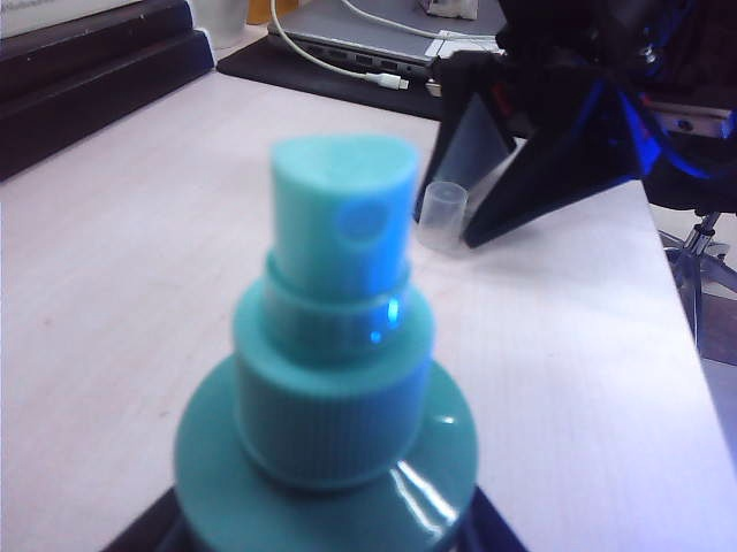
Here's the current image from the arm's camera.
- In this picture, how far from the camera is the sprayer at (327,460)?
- Roughly 7 cm.
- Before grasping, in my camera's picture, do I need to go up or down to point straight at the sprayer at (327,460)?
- It has to go up to point at the sprayer at (327,460).
